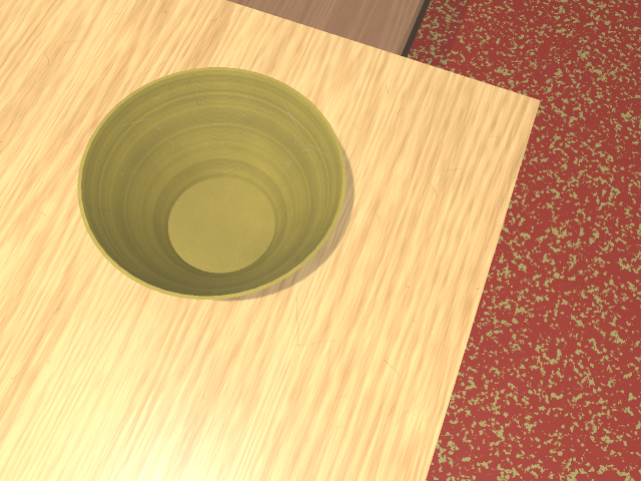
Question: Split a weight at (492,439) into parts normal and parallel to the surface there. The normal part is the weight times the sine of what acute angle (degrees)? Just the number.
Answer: 90

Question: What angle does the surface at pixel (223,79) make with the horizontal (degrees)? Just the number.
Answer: 63

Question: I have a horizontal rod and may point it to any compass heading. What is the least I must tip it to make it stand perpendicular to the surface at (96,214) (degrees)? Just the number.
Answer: 29

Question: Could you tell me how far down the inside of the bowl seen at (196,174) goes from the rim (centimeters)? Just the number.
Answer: 4.3

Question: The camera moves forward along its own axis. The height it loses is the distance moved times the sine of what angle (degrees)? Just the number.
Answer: 65

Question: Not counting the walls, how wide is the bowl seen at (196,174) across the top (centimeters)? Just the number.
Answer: 10.2

